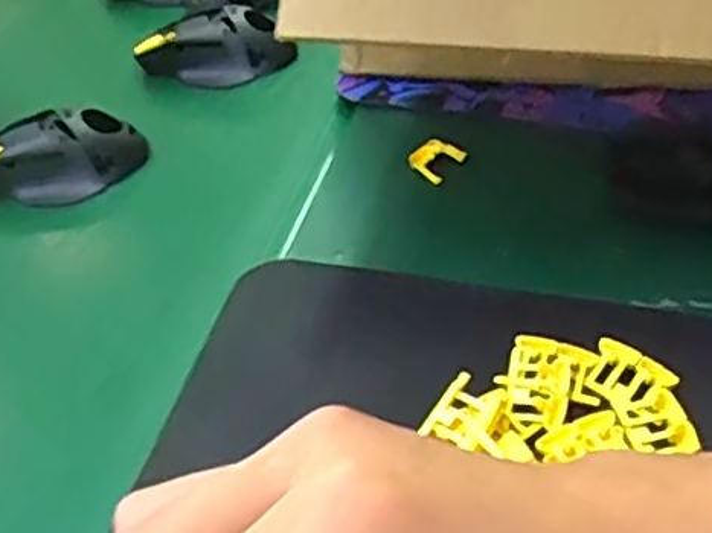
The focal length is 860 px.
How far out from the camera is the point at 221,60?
1.983 feet

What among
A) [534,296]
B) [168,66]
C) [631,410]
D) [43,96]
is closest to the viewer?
[631,410]

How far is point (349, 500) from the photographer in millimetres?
188

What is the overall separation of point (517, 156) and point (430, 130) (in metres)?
0.06

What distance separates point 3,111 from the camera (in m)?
0.94

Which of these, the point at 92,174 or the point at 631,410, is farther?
the point at 92,174

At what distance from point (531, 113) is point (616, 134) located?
0.173ft

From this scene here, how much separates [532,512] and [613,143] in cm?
31.7

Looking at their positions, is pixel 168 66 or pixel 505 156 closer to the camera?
pixel 505 156

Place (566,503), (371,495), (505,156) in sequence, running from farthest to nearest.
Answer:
(505,156)
(566,503)
(371,495)

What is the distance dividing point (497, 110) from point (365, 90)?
0.09 m

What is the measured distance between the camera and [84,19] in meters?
0.99

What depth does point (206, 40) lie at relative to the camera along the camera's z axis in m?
0.60

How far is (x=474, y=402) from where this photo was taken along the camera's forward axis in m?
0.36

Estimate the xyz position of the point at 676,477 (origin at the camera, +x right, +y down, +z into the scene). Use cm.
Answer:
(9.3, 6.1, 24.7)

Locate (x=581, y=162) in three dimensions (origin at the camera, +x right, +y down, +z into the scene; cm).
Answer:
(12.6, -5.9, 47.9)

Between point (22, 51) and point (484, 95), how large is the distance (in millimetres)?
621

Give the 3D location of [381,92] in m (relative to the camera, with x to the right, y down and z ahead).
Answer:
(0.017, -0.112, 0.553)

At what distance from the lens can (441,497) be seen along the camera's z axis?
0.20 meters

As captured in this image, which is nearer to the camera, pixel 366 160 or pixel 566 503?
pixel 566 503

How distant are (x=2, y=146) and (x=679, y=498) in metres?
0.44

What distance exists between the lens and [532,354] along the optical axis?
0.38 meters

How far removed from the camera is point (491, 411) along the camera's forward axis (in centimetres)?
34.9
